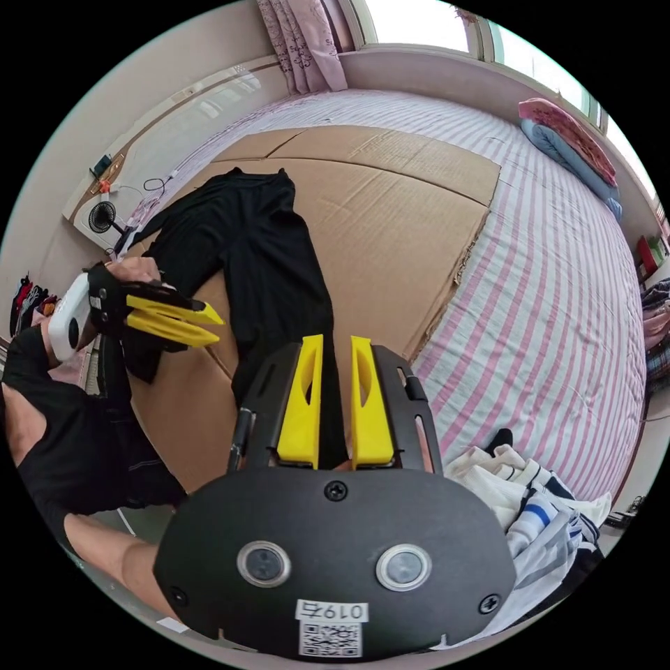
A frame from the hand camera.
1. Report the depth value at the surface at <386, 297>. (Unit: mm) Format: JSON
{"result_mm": 351}
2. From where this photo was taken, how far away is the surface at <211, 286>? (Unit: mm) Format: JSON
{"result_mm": 471}
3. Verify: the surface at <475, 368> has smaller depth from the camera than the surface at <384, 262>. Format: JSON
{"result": true}
